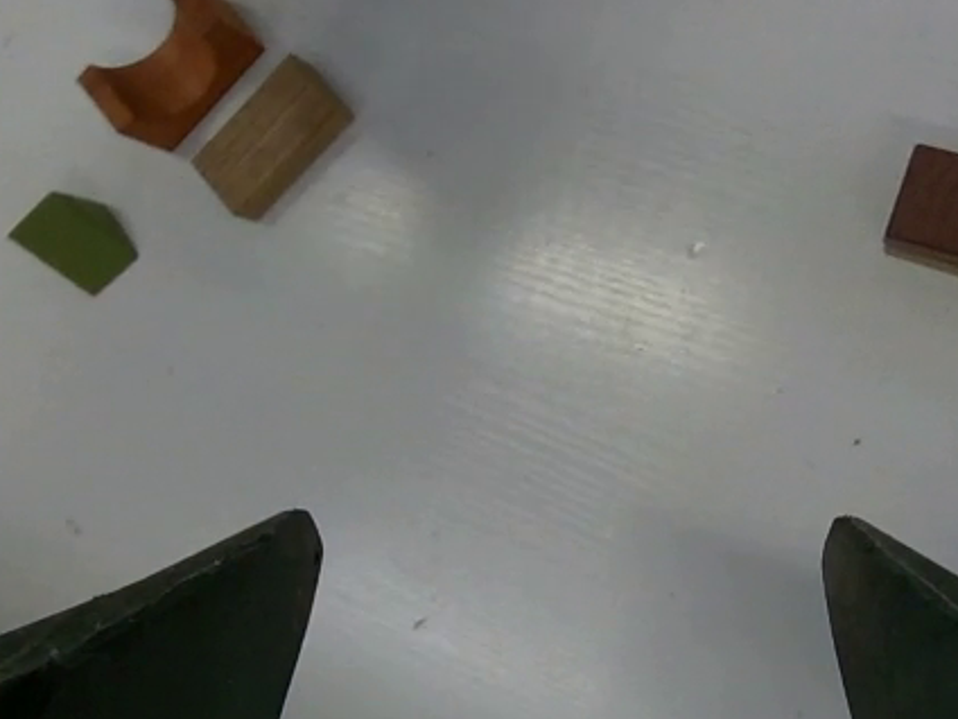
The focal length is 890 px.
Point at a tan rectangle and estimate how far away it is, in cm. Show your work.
Position in the image: (292, 118)
Edge pixels: (219, 196), (325, 82)
Apparent size = sqrt((325 - 219)**2 + (196 - 82)**2) = 156 px
Actual size ~ 6.1 cm
Distance = focal length * actual size / apparent size = 890 * 6.1 / 156 = 34.8 cm
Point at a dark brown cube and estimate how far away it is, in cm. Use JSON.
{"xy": [954, 193], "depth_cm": 26.8}
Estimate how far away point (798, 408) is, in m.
0.309
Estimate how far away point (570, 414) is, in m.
0.328
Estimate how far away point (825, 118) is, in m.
0.303
